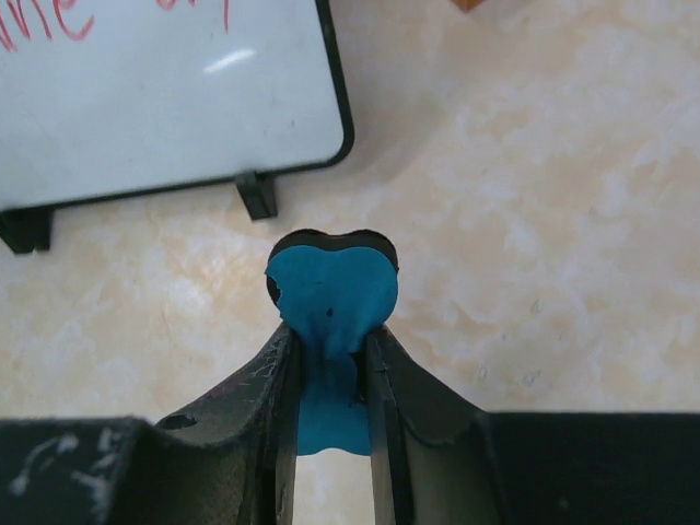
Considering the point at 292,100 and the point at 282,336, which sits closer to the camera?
the point at 282,336

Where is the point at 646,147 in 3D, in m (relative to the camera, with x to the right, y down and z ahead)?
(0.167, -0.065, 0.263)

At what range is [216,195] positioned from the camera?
0.296 meters

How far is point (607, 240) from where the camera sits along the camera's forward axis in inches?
10.10

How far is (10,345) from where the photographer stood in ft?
0.974

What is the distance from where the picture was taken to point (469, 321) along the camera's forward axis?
0.258m

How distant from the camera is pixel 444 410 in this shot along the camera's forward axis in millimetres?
81

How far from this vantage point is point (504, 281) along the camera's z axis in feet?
0.853

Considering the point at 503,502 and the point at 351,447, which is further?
the point at 351,447

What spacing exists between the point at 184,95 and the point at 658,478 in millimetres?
251

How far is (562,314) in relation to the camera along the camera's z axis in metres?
0.252

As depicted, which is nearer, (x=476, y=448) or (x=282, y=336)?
(x=476, y=448)

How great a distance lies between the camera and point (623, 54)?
10.88 inches

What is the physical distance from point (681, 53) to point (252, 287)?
0.286 meters

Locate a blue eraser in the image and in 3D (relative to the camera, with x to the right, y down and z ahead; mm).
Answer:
(333,290), at (-5, 7, 127)

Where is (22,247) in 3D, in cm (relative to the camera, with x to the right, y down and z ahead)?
(-20.4, -0.9, 29.3)

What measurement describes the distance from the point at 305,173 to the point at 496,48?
0.458 feet

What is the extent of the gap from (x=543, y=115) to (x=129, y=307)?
0.899ft
